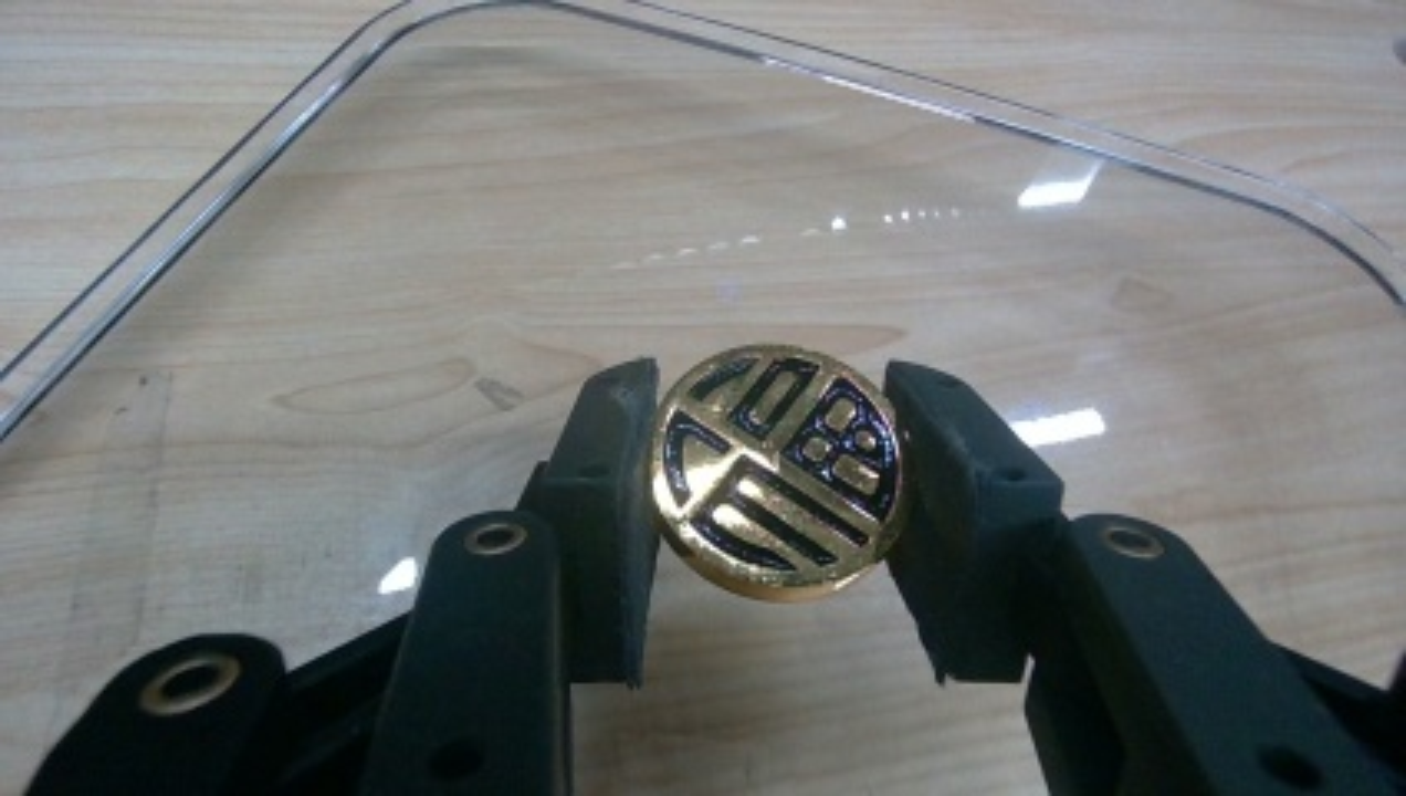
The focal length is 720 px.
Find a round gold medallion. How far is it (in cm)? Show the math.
Pixel: (777, 462)
Edges: (651, 472), (900, 472)
Size in the image = 900 - 651 = 249 px
Physical size: about 3.1 cm
Distance = focal length * physical size / size in the image = 720 * 3.1 / 249 = 9.0 cm
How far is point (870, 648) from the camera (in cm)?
12.8
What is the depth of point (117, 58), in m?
0.187
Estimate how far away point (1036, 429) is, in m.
0.162
